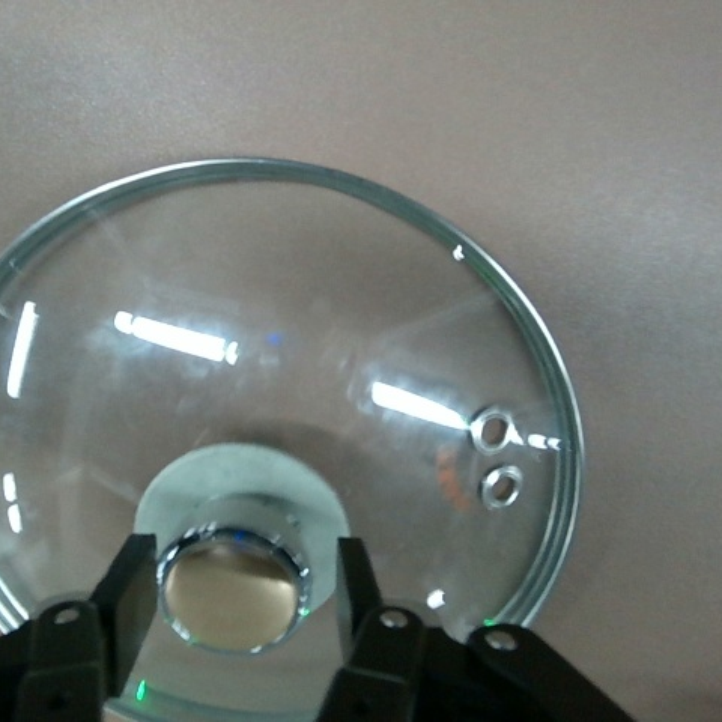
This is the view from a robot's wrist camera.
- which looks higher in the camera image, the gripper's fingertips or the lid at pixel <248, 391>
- The lid at pixel <248, 391>.
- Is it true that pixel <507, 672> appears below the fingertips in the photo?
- Yes.
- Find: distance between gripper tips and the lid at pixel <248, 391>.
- 0.073 meters.
